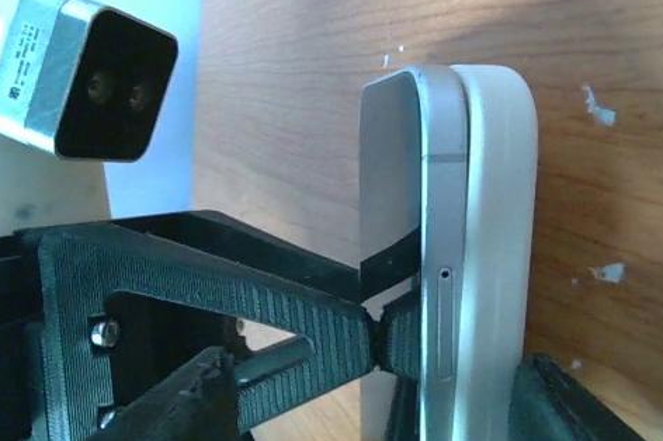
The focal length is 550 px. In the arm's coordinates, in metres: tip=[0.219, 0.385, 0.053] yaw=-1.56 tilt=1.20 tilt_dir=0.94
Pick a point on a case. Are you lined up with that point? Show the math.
Case: at (499, 216)
Where the gripper would land if lowered vertically: (423, 367)
Error right in the image ≈ 0.014 m
Error up in the image ≈ 0.027 m
Image right, in the arm's axes = (cos(yaw), sin(yaw)) = (cos(-1.56), sin(-1.56)) = (0.011, -1.000)
Image up, in the arm's axes = (-sin(yaw), cos(yaw)) = (1.000, 0.011)
Move = error right × image right + error up × image up = 0.014 × (0.011, -1.000) + 0.027 × (1.000, 0.011) = (0.027, -0.014) m
Goal = tip + move = (0.219, 0.385) + (0.027, -0.014) = (0.246, 0.371) m
Length of the move = √(0.027² + (-0.014)²) = 0.030 m
Lined up (within 0.02 m)? 0.030 ≥ 0.02, so no
